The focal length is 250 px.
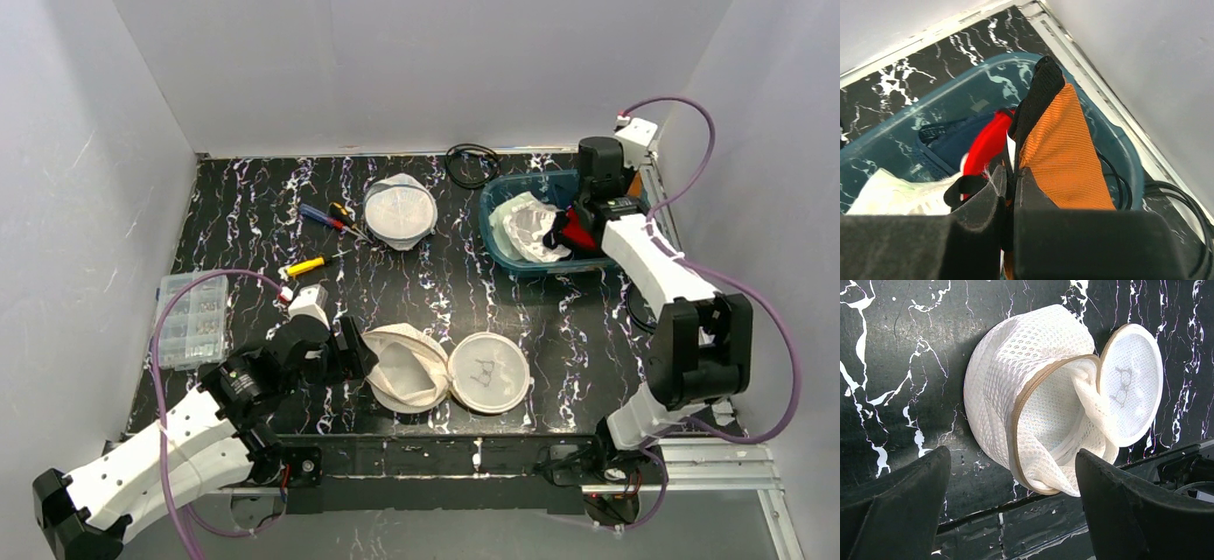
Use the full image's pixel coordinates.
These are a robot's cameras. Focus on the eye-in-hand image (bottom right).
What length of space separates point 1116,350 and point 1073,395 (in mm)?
89

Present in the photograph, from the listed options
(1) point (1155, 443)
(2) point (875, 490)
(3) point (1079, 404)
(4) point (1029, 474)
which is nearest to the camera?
(2) point (875, 490)

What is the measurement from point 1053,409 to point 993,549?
0.573 feet

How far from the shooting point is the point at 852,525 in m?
0.058

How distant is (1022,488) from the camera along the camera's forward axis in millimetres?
291

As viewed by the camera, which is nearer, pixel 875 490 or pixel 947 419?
pixel 875 490

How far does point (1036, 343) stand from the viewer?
6.47 inches

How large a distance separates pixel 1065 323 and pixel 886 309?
0.468ft

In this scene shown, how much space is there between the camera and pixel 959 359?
23.2cm

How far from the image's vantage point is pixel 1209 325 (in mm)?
451

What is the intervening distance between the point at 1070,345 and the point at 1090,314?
14.1 centimetres

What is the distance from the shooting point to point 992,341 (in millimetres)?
204

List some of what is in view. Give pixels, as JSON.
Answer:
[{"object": "white mesh laundry bag", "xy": [1024, 396]}]

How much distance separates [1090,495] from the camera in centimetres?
12.1

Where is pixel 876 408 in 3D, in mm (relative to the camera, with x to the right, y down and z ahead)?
(-124, -10, 202)

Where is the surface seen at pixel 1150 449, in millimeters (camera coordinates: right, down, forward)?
(199, 49, 414)

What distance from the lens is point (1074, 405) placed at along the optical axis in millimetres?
311

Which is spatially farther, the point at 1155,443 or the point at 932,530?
the point at 1155,443
